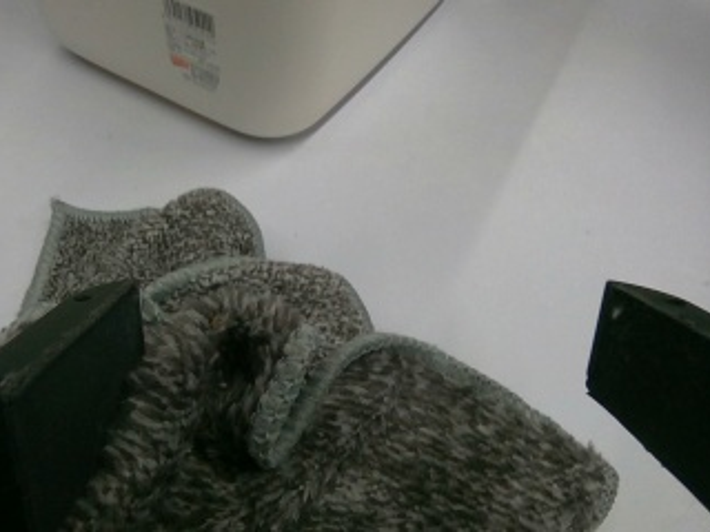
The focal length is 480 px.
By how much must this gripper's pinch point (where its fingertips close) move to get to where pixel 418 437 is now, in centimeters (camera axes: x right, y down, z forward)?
(1.5, 4.1, 2.3)

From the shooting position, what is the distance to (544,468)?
13.6cm

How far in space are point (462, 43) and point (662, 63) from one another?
0.136 meters

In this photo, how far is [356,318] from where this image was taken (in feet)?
0.468

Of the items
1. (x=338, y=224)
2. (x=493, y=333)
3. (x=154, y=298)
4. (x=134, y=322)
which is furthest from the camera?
(x=338, y=224)

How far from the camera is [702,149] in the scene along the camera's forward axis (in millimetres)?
280

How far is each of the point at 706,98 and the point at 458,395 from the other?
29.4cm

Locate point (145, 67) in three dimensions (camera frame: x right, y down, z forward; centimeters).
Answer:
(-9.6, -9.1, 21.3)

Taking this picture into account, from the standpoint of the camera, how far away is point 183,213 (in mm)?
165

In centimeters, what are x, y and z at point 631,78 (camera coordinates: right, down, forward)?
(17.4, -11.9, 31.5)

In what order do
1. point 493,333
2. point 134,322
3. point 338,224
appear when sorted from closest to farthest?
point 134,322 → point 493,333 → point 338,224

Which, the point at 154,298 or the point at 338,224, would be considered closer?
the point at 154,298

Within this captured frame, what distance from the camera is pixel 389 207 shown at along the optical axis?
22.3 cm

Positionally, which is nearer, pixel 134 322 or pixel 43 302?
pixel 134 322

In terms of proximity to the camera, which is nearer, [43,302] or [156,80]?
[43,302]

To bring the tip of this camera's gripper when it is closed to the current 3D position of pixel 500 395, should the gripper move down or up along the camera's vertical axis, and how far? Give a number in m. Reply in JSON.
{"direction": "down", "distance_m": 0.030}

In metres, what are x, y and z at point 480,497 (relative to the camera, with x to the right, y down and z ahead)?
(0.033, 0.062, 0.130)

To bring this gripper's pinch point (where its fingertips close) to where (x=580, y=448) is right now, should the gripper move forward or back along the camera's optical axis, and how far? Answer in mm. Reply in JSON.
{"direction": "forward", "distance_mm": 26}

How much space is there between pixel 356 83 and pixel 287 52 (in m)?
0.075

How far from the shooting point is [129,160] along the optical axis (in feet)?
0.709

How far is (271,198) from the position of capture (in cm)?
21.6

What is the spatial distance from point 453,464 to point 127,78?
243 mm

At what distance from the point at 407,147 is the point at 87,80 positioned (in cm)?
17.1

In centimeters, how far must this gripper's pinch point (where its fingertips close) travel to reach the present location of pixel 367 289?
8.1

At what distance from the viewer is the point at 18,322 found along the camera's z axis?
16.1 centimetres

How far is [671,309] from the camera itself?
0.081 m

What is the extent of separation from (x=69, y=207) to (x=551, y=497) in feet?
0.668
